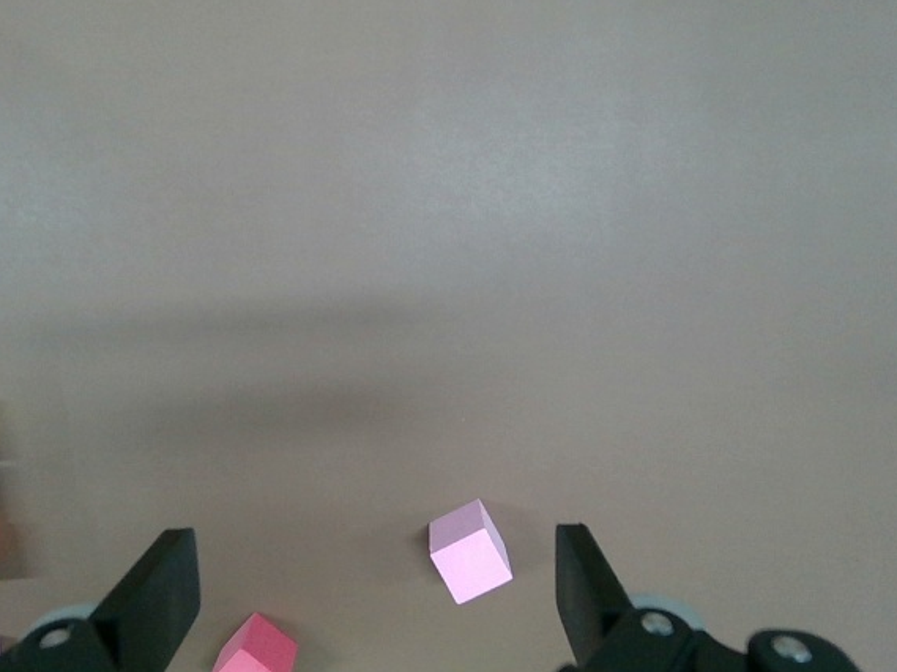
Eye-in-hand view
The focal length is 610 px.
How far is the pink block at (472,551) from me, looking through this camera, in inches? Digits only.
22.8

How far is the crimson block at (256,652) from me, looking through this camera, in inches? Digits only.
23.8

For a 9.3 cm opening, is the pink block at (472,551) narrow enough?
Yes

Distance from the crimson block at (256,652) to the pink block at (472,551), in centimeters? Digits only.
24.3

